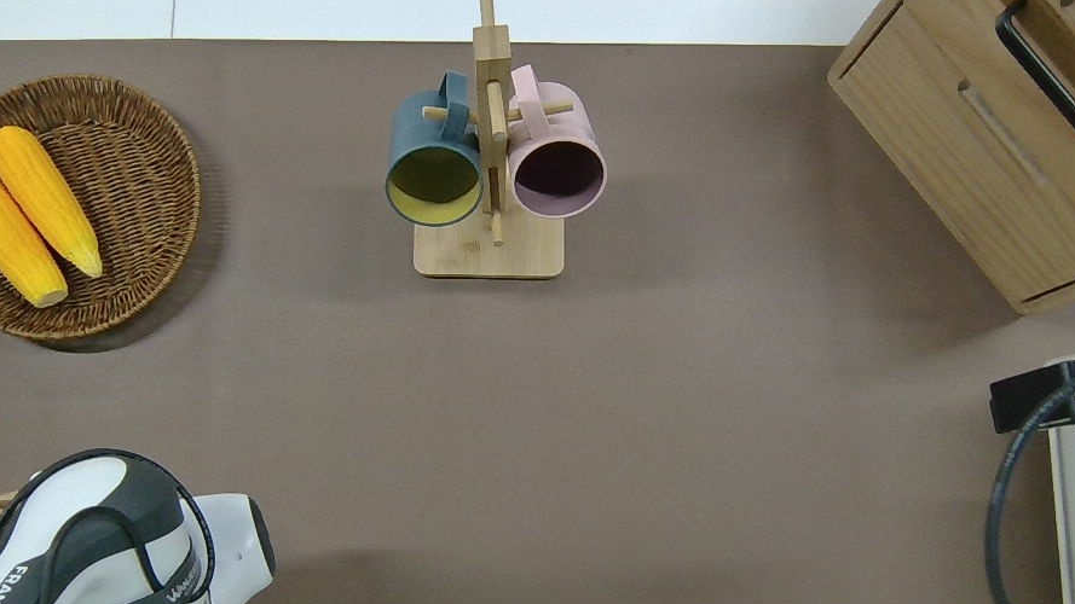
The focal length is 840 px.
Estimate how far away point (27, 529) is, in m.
0.503
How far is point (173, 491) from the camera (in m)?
0.552
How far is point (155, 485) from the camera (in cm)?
54.2
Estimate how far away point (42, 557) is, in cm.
48.1
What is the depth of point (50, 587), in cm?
46.7
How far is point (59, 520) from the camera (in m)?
0.504
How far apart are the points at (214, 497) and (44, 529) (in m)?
0.170
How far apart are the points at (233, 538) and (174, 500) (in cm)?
9.3
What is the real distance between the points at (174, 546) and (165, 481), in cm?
4.3
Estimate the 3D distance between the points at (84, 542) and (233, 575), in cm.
14.1
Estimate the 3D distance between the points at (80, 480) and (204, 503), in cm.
13.7
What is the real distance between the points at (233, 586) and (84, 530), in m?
0.141
